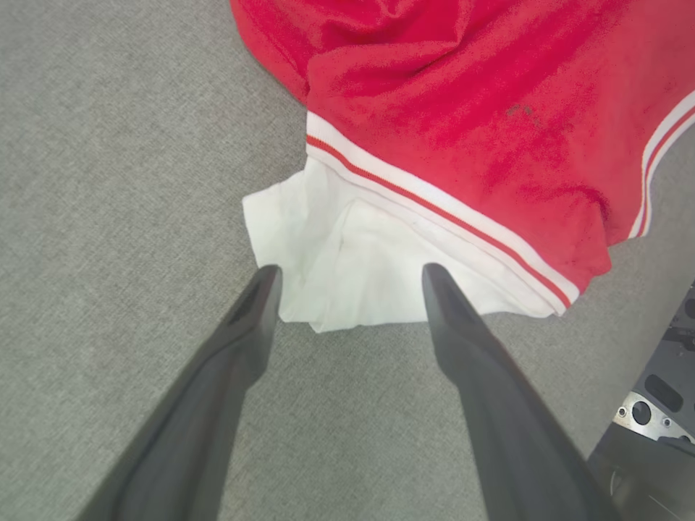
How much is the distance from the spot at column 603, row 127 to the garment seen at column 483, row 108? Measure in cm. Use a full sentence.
The vector from the spot at column 603, row 127 to the garment seen at column 483, row 108 has a length of 6.6 centimetres.

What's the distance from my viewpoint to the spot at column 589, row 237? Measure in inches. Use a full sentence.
The depth of the spot at column 589, row 237 is 6.9 inches.

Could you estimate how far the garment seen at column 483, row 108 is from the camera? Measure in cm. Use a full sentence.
The distance between the lens and the garment seen at column 483, row 108 is 18.0 centimetres.

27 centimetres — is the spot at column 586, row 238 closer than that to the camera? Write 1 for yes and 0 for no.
1

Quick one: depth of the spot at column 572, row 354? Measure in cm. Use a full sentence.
The distance between the lens and the spot at column 572, row 354 is 19.4 centimetres.

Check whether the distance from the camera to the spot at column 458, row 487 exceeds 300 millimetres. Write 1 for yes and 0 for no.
0

